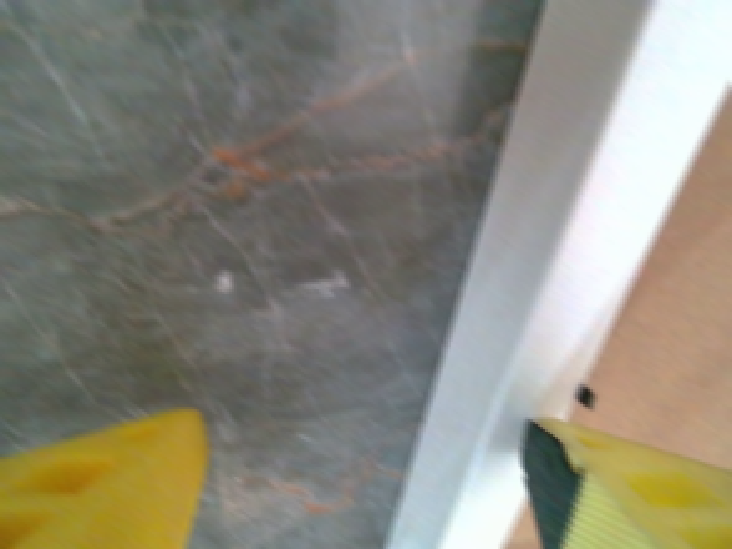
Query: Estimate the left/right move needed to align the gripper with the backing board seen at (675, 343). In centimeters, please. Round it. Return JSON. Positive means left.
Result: {"left_cm": -9}
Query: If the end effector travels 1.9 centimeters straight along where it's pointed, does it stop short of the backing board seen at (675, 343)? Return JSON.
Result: {"answer": true}
